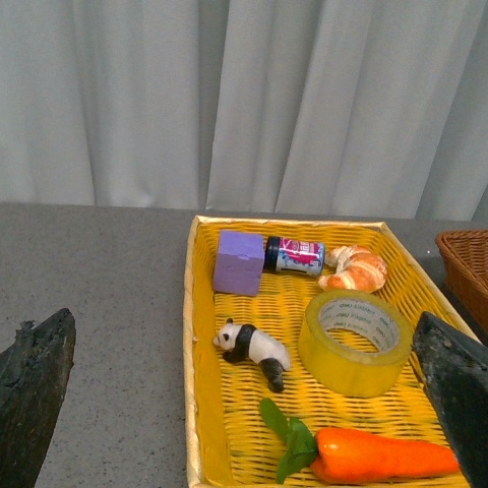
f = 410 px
which is closer to the gripper fingertips, the tape or the purple block at (241, 253)? The tape.
In this gripper-camera shot, is the basket at (232, 449) positioned more than 470 millimeters from the fingertips, measured point to point? Yes or no? No.
